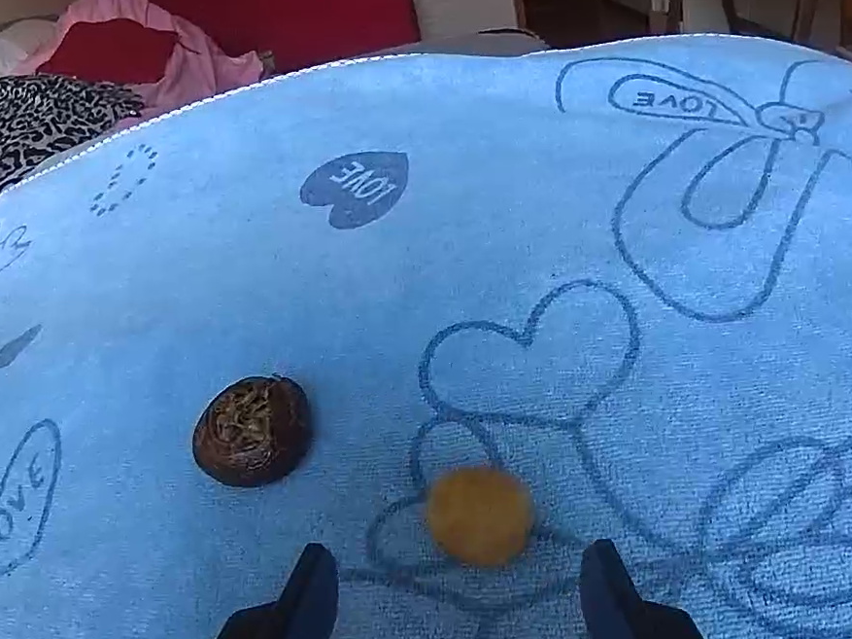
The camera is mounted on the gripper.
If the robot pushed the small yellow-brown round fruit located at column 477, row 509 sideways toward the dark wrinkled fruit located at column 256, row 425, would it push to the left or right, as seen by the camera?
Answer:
Left
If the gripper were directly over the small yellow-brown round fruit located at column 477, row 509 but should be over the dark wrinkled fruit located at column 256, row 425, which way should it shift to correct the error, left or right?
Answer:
Left
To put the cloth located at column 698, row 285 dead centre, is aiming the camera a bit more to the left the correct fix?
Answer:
No
